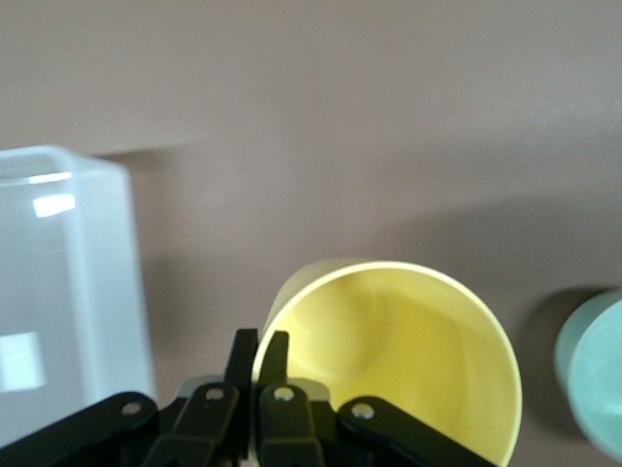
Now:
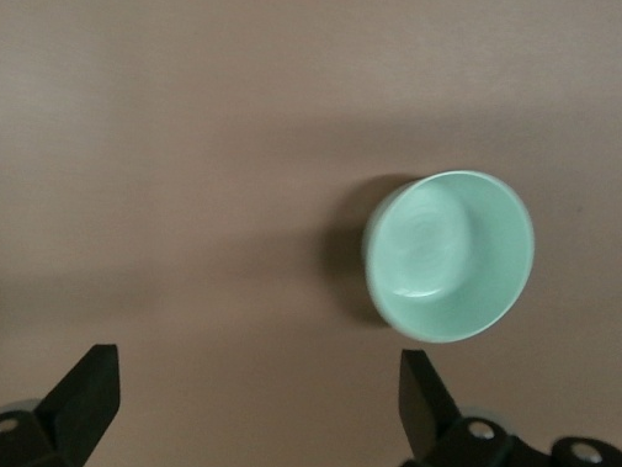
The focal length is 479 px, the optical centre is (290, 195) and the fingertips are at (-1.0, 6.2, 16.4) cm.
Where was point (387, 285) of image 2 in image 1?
[586, 401]
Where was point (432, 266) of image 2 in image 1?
out of view
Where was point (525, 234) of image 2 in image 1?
out of view
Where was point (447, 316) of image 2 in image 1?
out of view
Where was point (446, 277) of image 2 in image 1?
out of view
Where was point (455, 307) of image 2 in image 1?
out of view
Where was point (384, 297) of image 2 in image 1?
[585, 414]
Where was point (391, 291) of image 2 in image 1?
[590, 407]
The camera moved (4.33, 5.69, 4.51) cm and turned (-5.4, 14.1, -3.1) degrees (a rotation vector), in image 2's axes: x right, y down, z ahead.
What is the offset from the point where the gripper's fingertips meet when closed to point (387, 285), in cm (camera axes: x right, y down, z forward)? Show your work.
Match in image 1: (586, 401)
Lens distortion: small
With the camera's turn undone = (586, 401) rotated by (5.4, -14.1, 3.1) degrees = (427, 342)
Disparity in y = 342 − 285 = 57 px
Pixels from centre = 342 − 195 = 147 px
Depth = (focal length × move down − pixels from centre × move ahead) ÷ disparity = (479 × 5.69 − 147 × 4.51) ÷ 57 = (2725.51 − 662.97) ÷ 57 = 2062.54 ÷ 57 = 36.2 cm
Right of the camera = (x − centre x) × depth ÷ focal length = (387 − 290) × 36.2 ÷ 479 = 7.3 cm
Down from the camera = (y − centre y) × depth ÷ focal length = (285 − 195) × 36.2 ÷ 479 = 6.8 cm
From the fingertips = (right, down, depth) − fingertips = (7.3, 6.8, 36.2) − (-1.0, 6.2, 16.4) = (8.3, 0.6, 19.8) cm
Would closing now pinch that exact spot? no
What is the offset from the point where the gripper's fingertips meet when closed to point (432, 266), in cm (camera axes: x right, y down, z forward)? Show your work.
Match in image 1: out of view, so can't triangulate
Depth ≈ 36.7 cm
Right of the camera = (x − centre x) × depth ÷ focal length = (432 − 290) × 36.7 ÷ 479 = 10.9 cm
Down from the camera = (y − centre y) × depth ÷ focal length = (266 − 195) × 36.7 ÷ 479 = 5.4 cm
From the fingertips = (right, down, depth) − fingertips = (10.9, 5.4, 36.7) − (-1.0, 6.2, 16.4) = (11.9, -0.8, 20.3) cm
Would closing now pinch that exact spot? no
